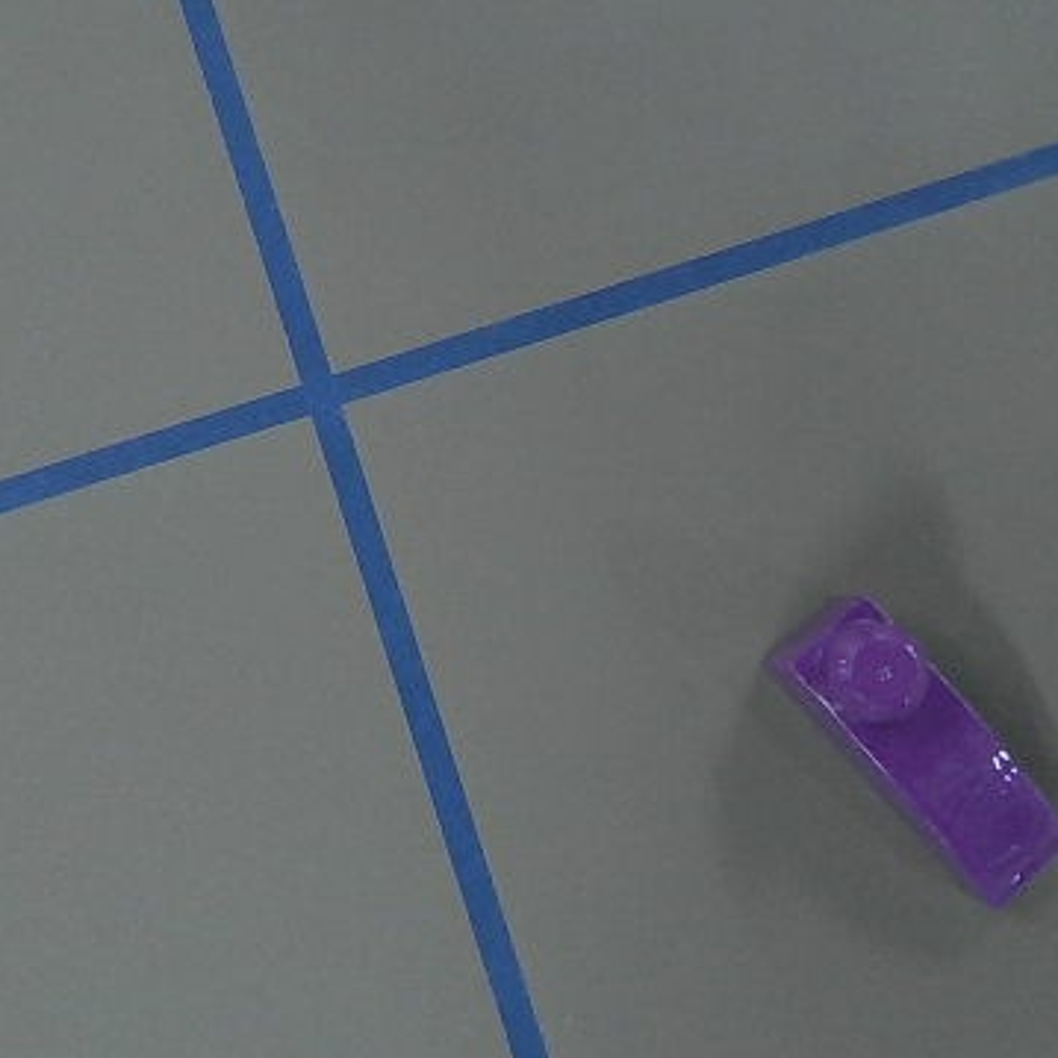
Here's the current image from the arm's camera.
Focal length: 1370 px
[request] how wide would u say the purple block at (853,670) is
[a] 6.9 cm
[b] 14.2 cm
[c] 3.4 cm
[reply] c
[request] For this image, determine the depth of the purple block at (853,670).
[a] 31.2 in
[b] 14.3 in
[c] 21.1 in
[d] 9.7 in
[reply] b
